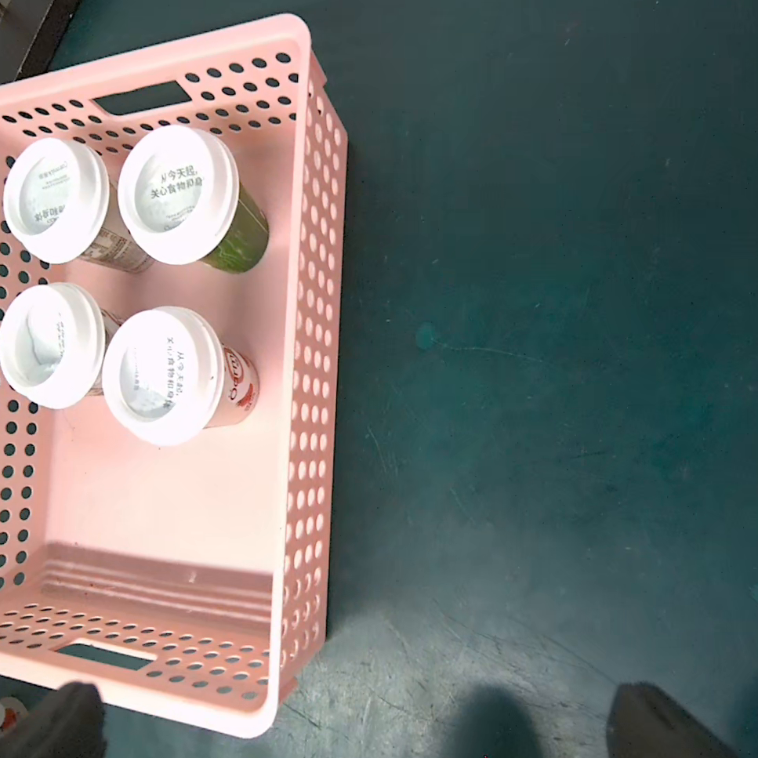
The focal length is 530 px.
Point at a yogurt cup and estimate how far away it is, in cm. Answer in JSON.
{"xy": [181, 383], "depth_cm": 29.1}
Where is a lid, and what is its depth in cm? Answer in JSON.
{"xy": [181, 181], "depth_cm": 30.7}
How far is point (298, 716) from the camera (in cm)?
32.9
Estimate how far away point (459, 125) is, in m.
0.326
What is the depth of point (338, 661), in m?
0.323
